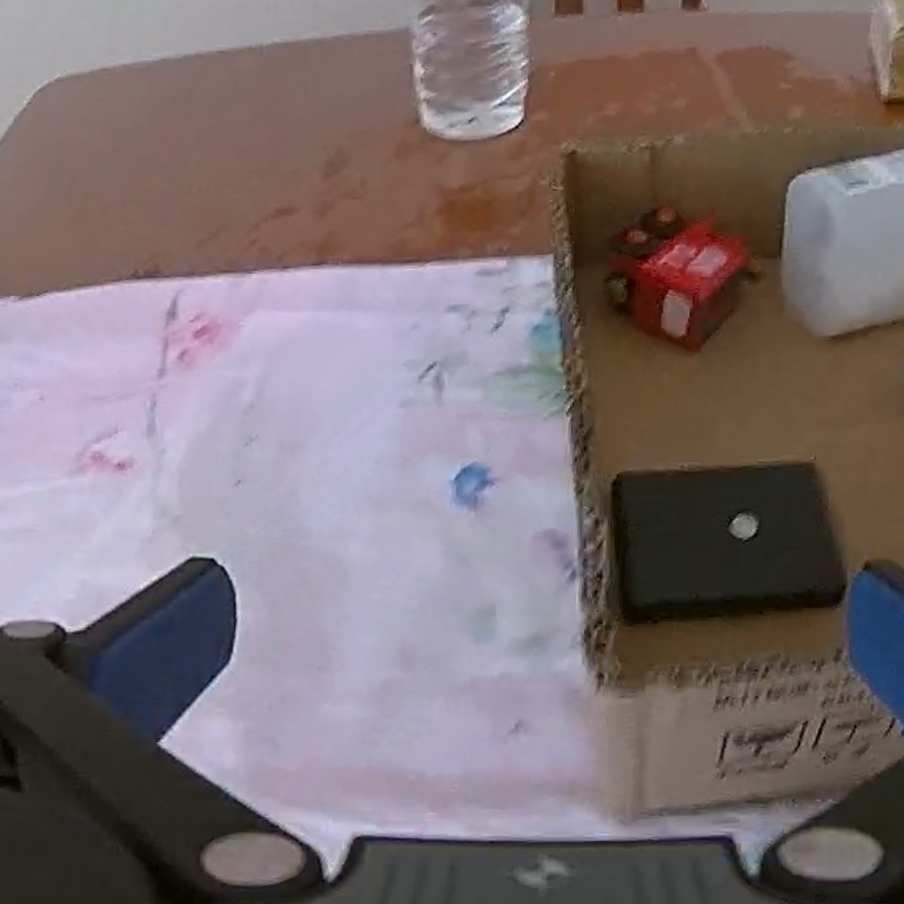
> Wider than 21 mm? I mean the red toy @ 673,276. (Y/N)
Y.
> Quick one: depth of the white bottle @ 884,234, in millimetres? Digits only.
344
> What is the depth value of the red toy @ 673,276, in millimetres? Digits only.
359
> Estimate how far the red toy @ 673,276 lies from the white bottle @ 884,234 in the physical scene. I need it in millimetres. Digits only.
81
